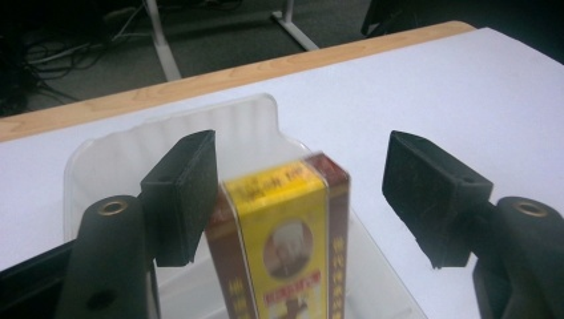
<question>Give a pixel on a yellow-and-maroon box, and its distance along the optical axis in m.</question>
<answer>(286, 245), 0.111 m</answer>
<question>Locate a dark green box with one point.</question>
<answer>Not visible.</answer>
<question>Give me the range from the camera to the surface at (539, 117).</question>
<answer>Approximately 0.351 m.</answer>
